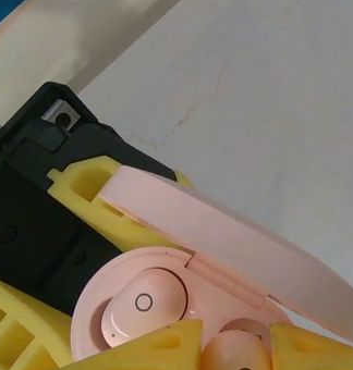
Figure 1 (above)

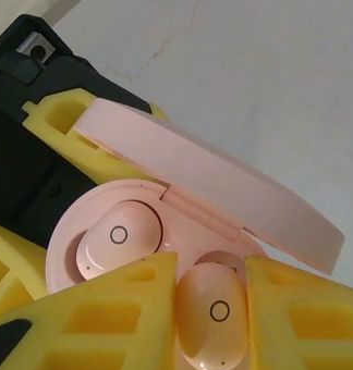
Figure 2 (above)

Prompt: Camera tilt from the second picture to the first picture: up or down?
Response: up

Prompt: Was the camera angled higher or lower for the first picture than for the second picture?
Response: higher

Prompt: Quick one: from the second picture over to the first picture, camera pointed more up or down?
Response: up

